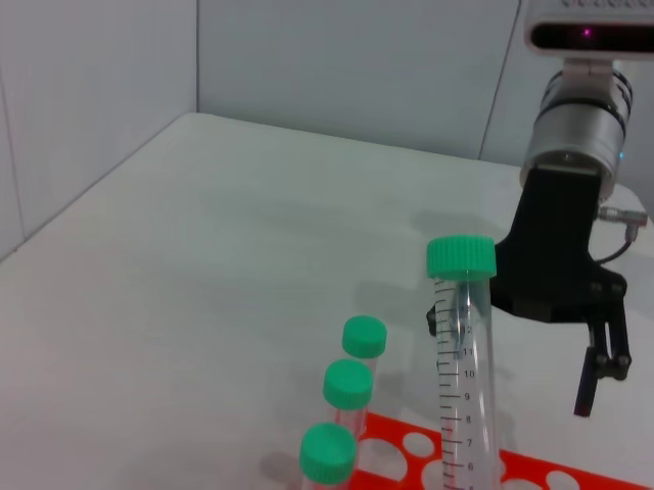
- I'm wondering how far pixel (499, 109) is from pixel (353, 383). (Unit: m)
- Close to 0.611 m.
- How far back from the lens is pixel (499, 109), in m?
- 0.786 m from the camera.
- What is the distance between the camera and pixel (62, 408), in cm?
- 38.1 cm from the camera.
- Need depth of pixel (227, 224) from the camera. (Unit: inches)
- Roughly 23.4 in from the viewpoint.
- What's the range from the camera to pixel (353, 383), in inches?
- 10.3 in.
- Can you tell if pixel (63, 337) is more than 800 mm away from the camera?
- no
